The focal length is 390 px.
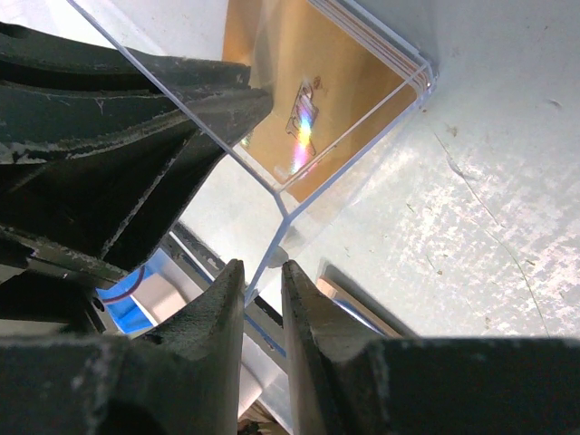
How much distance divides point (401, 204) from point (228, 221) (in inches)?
6.50

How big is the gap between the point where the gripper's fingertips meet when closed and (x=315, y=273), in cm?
9.4

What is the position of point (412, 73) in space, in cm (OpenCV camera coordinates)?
(3.3, -3.9, 10.7)

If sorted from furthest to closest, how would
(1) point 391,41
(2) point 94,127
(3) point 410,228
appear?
(3) point 410,228 > (1) point 391,41 > (2) point 94,127

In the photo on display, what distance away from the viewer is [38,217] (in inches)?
3.48

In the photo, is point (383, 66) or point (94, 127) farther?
point (383, 66)

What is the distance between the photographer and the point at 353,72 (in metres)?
0.11

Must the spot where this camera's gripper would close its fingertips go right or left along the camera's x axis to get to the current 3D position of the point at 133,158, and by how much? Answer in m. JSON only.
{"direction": "left", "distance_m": 0.035}

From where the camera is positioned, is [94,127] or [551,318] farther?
[551,318]

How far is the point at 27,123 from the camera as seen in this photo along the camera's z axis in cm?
7.0

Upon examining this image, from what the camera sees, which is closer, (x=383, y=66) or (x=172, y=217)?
(x=383, y=66)

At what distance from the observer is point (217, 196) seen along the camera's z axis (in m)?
0.28

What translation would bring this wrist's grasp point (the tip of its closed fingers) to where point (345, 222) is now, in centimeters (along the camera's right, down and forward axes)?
(3.6, -1.6, 3.3)

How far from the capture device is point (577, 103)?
8.9 centimetres

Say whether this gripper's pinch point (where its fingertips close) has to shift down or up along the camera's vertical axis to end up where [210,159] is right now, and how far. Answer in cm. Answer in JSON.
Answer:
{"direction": "up", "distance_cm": 3.9}

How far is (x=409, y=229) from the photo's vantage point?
0.507 ft

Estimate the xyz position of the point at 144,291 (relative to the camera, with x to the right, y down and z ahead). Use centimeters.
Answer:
(-24.7, 12.5, 64.4)

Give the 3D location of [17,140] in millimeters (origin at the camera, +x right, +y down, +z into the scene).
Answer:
(-48, -14, 66)

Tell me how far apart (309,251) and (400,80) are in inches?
5.21

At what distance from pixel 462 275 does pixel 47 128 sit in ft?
0.46

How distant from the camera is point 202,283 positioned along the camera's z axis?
469 millimetres

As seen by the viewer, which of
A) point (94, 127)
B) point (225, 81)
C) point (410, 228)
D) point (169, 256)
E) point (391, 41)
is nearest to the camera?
point (94, 127)

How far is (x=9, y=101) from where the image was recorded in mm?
70

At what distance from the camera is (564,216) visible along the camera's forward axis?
0.11 metres

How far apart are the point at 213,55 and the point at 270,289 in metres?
0.20

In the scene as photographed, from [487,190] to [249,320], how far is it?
34.0 cm
